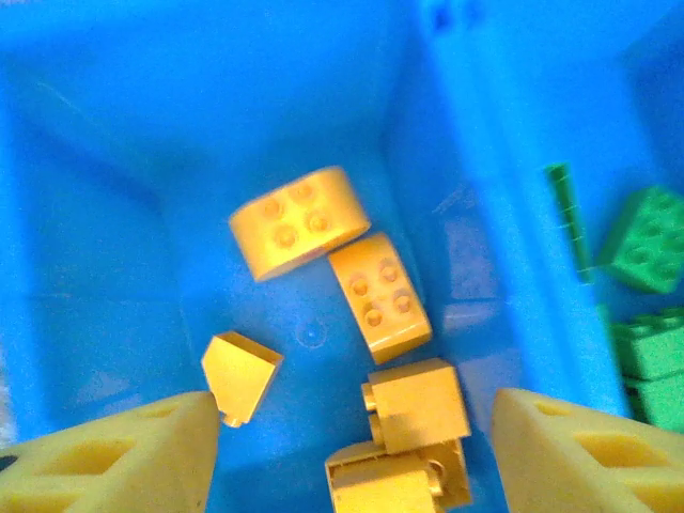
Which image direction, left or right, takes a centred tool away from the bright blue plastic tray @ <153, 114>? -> Right.
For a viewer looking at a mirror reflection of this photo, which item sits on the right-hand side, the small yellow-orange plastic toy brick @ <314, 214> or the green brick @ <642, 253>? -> The small yellow-orange plastic toy brick.
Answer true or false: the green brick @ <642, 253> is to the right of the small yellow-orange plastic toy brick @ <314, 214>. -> True.
